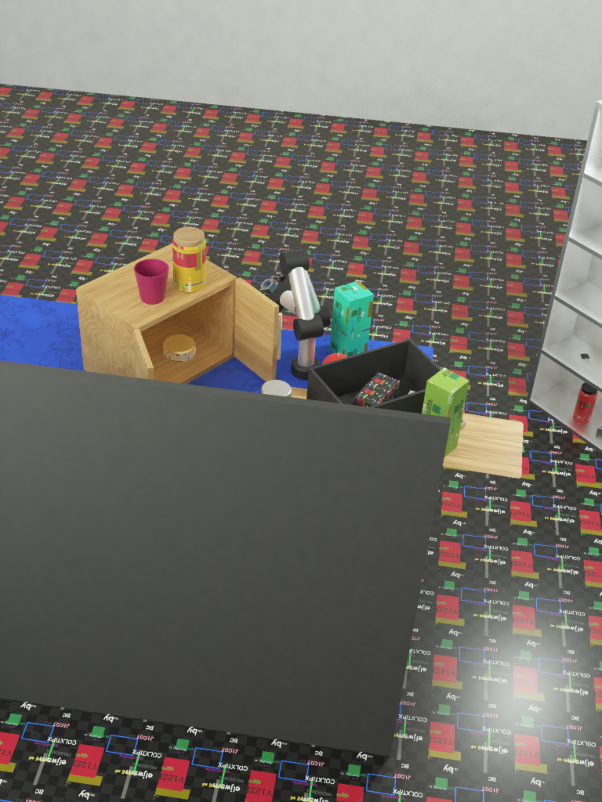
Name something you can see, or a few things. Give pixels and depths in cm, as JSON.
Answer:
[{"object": "box", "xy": [351, 319], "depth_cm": 285.8}, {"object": "can", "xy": [179, 348], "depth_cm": 287.1}]

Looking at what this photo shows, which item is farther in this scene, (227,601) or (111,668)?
(111,668)

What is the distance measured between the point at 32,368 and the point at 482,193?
3.353 meters

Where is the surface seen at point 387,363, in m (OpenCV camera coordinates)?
(0.224, -0.096, 2.839)

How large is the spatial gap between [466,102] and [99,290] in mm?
3322

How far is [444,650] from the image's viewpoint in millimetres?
3017

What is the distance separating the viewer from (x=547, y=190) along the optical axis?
5113 millimetres

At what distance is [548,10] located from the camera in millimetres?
5168

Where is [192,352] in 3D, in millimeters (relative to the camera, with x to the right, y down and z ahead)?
(-285, -126, 2879)

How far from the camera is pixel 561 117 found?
5.490 meters

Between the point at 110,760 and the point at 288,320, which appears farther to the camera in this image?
the point at 288,320

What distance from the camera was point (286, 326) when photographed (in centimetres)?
416.5

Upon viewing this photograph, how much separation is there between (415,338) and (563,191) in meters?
1.453

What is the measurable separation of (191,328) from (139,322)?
0.402 metres

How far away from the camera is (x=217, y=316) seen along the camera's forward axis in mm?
2890

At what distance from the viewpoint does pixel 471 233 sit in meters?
4.776

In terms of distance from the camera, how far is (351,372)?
9.154 feet

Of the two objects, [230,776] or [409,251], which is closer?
[230,776]
